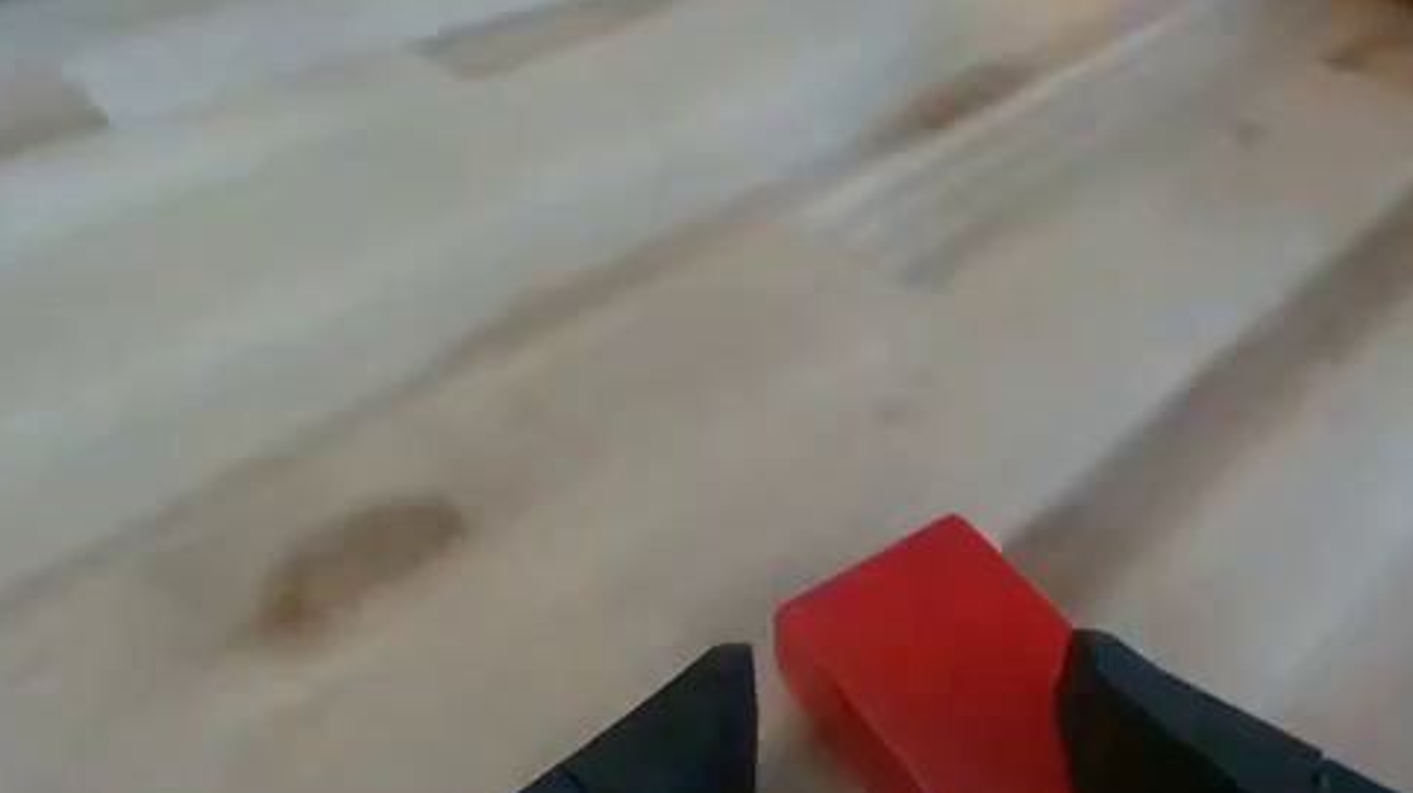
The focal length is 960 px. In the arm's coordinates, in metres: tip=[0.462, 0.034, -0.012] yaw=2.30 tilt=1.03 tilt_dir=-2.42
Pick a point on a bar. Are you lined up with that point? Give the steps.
Bar: at (962, 735)
Where the gripper would land if it went straight down: (925, 683)
Gap right in the picture ≈ 0.003 m
Gap up in the picture ≈ -0.008 m
Picture right, in the arm's axes = (cos(yaw), sin(yaw)) = (cos(2.30), sin(2.30)) = (-0.666, 0.746)
Picture up, in the arm's axes = (-sin(yaw), cos(yaw)) = (-0.746, -0.666)
Move = gap right × picture right + gap up × picture up = 0.003 × (-0.666, 0.746) + (-0.008) × (-0.746, -0.666) = (0.004, 0.008) m
Target = tip + move = (0.462, 0.034) + (0.004, 0.008) = (0.466, 0.042) m
Length of the move = √(0.004² + 0.008²) = 0.009 m
Lined up (within 0.02 m)? 0.009 < 0.02, so yes
